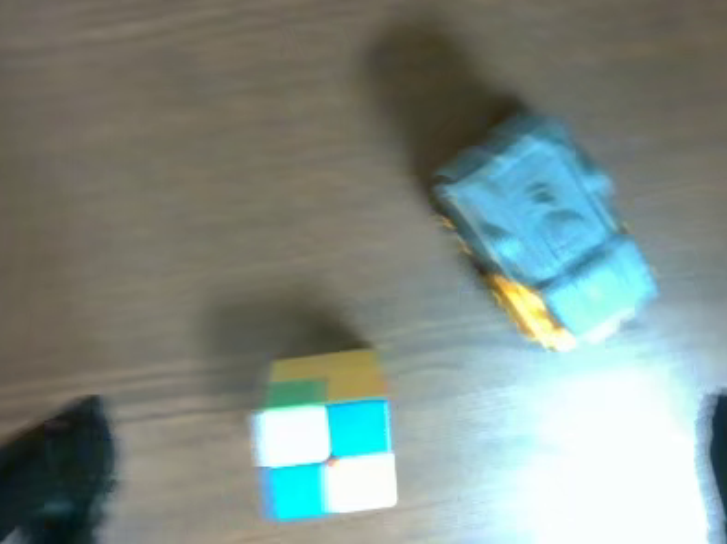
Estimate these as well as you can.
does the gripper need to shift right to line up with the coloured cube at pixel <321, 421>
no

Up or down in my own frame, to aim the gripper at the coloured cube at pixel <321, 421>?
down

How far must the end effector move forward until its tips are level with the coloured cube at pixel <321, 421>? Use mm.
109 millimetres

